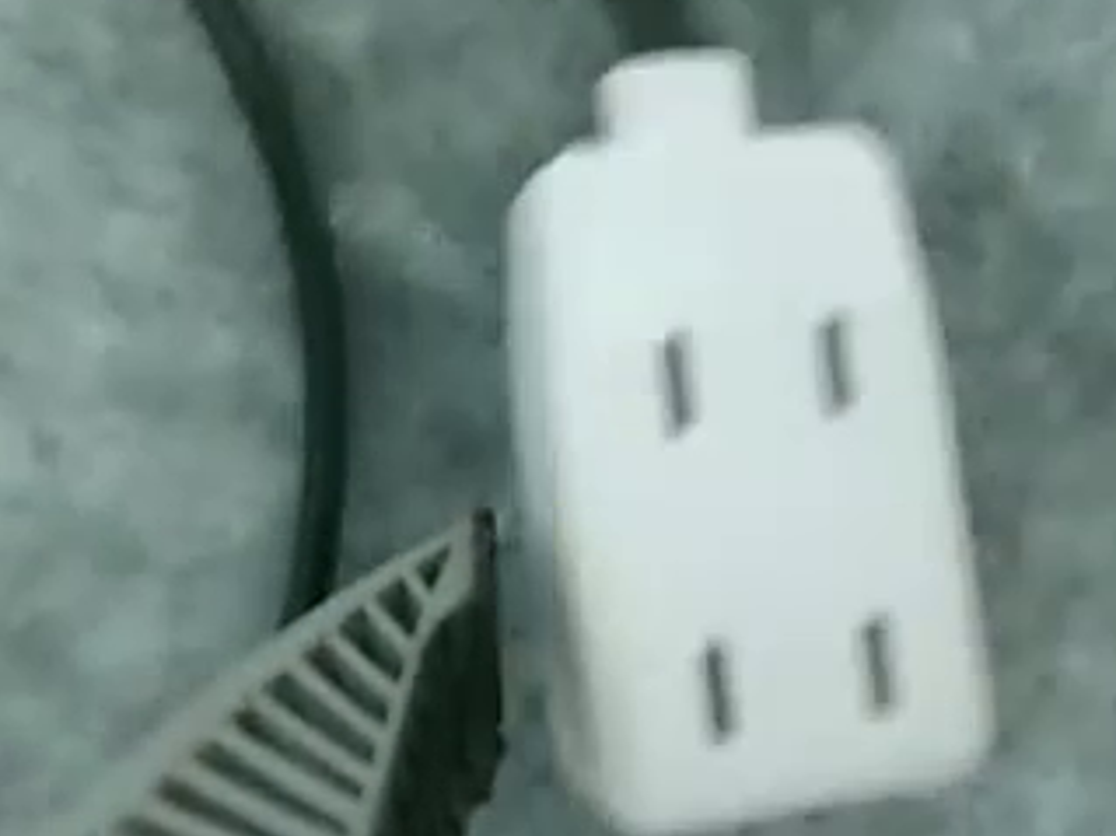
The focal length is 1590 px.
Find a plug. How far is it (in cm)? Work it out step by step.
Location: (739, 456)
Endpoints: (678, 55), (786, 813)
Size in the image = √((786 - 678)² + (813 - 55)²) = 766 px
Real size ≈ 5.8 cm
Depth = focal length × real size / size in the image = 1590 × 5.8 / 766 = 12.0 cm
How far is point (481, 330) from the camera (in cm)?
13.8
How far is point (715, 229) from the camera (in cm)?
11.6
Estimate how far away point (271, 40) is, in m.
0.130
